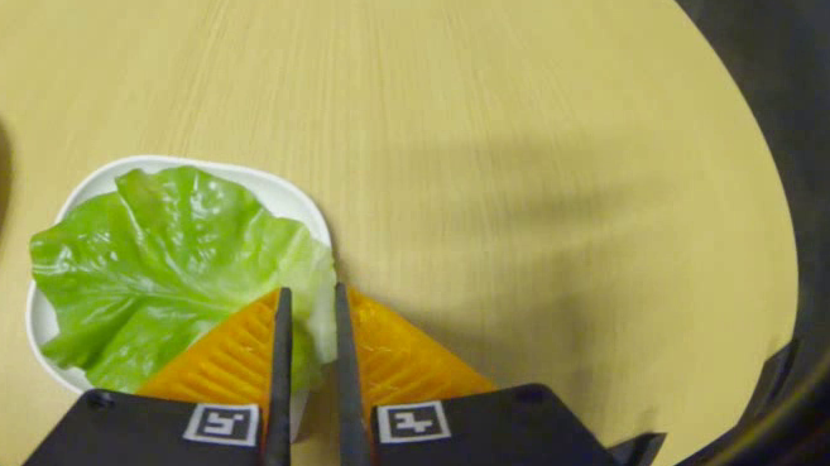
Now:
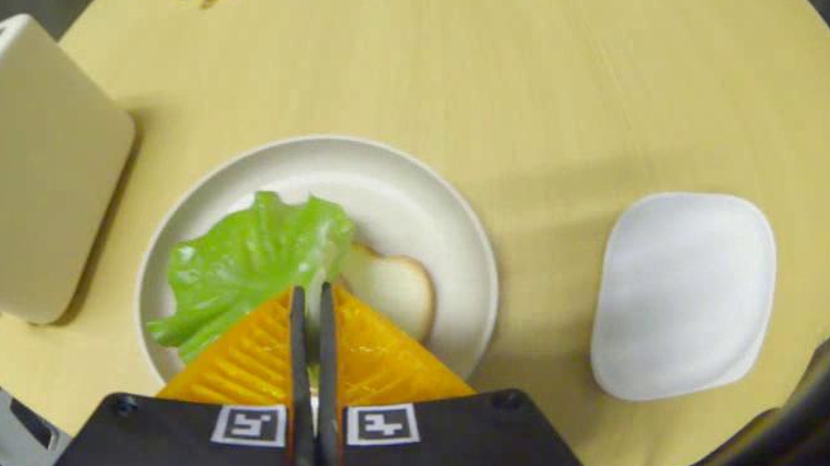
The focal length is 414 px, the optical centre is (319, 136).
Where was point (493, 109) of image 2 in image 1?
[70, 73]
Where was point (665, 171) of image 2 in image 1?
[198, 136]
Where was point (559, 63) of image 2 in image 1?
[159, 28]
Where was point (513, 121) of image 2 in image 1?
[77, 84]
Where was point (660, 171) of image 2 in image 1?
[191, 136]
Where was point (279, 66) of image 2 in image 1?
out of view
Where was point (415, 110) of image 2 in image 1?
[21, 76]
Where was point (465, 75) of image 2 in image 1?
[73, 44]
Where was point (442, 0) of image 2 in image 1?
out of view
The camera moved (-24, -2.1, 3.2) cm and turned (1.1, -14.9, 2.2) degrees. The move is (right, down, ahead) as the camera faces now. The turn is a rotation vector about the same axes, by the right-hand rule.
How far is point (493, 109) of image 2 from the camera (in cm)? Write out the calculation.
Match in image 1: (70, 73)
Lens distortion: too large to triangulate
Depth by eye: about 28.0 cm
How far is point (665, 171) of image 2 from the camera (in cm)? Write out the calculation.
Match in image 1: (198, 136)
Lens distortion: too large to triangulate
Depth by eye: about 20.6 cm
